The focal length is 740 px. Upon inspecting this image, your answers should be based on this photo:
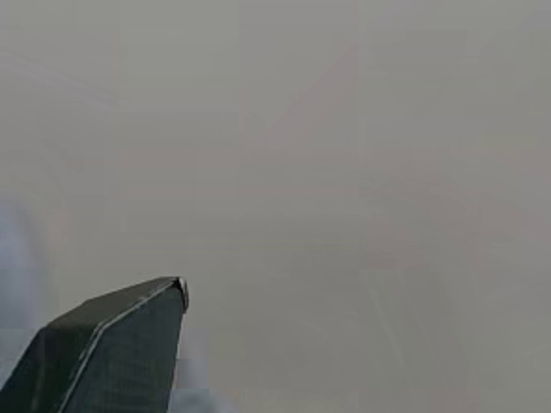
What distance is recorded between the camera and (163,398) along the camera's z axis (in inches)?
3.69

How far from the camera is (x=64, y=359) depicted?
0.07 meters

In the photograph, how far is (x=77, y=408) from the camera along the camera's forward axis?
0.219ft

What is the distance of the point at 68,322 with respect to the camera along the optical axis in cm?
7.8
